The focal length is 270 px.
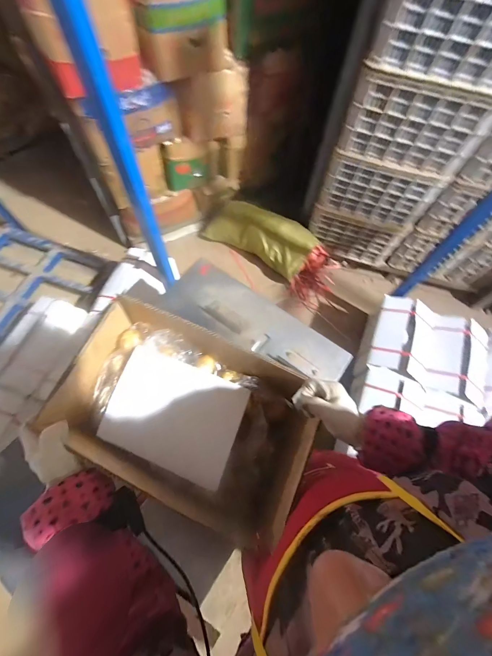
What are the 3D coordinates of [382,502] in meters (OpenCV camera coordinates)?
(0.130, 0.166, 0.260)

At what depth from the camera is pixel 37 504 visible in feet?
1.19

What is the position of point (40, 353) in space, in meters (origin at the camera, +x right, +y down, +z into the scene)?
(-0.871, 0.108, 1.159)

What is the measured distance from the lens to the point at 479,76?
91.4 cm

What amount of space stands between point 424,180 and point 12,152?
2.77 meters

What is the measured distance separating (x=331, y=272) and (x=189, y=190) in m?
1.01

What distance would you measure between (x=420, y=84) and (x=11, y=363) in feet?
6.14

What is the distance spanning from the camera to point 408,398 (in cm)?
114.4

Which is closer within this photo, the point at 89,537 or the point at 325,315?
the point at 89,537

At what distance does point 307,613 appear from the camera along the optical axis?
219 mm

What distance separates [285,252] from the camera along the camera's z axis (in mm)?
1662

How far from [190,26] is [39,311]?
1.25 m

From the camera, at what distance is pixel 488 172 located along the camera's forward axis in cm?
118.8

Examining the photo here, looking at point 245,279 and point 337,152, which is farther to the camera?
point 245,279

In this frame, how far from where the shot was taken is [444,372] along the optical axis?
1281mm

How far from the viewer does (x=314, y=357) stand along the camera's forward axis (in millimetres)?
781

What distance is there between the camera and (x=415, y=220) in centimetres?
145.4

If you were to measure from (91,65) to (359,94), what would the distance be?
94.1 cm

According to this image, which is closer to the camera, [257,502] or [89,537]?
[89,537]

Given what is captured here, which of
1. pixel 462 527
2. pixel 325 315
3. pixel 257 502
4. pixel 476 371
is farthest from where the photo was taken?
pixel 325 315

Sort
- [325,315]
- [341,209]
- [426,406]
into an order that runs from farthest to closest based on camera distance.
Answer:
1. [325,315]
2. [341,209]
3. [426,406]

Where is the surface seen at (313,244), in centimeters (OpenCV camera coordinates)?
(40.6, -50.7, 165.6)

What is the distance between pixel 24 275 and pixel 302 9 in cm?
189.2
